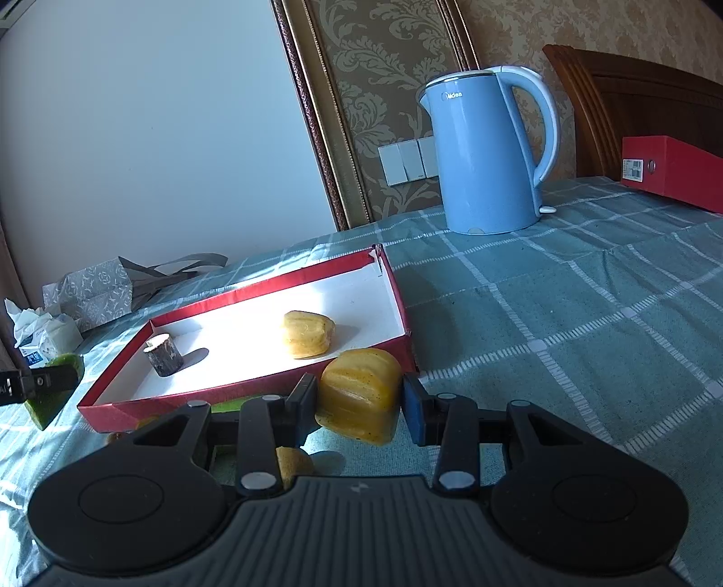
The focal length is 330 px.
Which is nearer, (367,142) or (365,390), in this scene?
(365,390)

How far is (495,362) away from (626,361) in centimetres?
9.5

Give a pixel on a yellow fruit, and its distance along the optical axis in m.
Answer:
[359, 395], 0.127 m

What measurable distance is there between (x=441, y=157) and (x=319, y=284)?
265mm

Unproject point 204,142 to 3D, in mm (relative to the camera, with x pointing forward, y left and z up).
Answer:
(695, 373, 385)

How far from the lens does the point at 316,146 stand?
662 millimetres

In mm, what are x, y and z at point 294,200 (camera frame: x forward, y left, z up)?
(747, 147, 230)

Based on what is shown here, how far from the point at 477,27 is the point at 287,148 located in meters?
0.578

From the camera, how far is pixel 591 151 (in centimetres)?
61.8

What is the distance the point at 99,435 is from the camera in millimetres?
241

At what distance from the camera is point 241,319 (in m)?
0.378

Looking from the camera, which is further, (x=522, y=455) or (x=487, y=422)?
(x=487, y=422)

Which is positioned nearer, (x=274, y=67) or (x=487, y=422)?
(x=487, y=422)

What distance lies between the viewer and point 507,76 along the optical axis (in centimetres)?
35.1

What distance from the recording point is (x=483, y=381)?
0.663 feet

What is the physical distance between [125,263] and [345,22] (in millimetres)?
690

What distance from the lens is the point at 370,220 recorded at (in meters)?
0.736

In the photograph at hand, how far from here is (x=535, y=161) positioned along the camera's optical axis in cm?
40.9
